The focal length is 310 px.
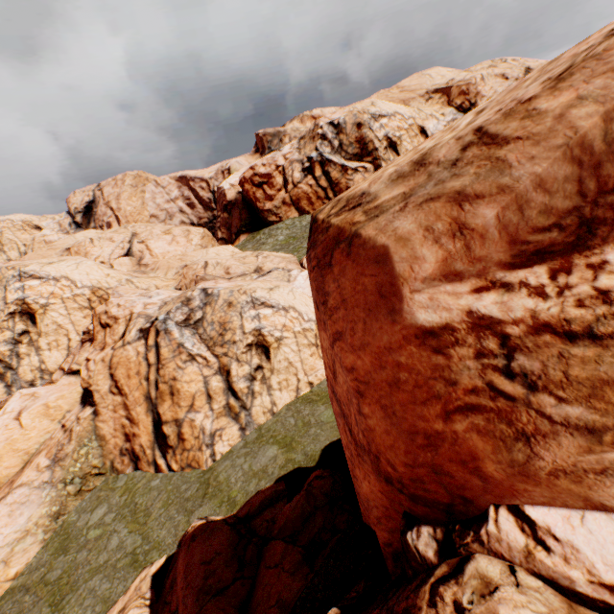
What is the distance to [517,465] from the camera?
1.78m

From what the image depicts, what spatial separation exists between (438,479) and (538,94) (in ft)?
7.91

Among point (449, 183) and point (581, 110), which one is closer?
point (581, 110)

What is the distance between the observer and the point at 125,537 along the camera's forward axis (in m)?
12.7

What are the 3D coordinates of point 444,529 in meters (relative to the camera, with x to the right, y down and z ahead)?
(0.97, 1.57, 2.17)

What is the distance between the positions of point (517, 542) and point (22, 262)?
43511mm

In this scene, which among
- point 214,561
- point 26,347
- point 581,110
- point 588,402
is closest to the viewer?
point 581,110

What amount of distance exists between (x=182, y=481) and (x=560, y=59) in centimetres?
1751

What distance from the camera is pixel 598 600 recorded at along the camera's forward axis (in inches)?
62.1

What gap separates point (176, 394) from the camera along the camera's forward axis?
51.7 feet

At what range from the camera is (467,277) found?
1.84m

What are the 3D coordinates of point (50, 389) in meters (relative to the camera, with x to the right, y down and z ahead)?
(-16.97, 5.49, 20.30)

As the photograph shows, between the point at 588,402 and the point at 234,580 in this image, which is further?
the point at 234,580

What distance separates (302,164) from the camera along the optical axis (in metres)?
52.8

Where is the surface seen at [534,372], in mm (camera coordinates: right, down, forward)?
(1289, 372, 1737)

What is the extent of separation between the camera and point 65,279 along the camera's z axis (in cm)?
3025

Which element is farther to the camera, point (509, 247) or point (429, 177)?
point (429, 177)

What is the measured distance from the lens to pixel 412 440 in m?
2.08

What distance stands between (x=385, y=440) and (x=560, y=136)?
6.88 feet

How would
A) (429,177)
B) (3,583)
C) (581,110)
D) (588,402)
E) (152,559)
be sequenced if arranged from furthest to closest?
(3,583)
(152,559)
(429,177)
(588,402)
(581,110)

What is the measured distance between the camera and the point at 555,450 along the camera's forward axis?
1714 mm

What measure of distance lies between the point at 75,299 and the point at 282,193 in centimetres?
3652

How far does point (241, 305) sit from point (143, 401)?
23.9 ft
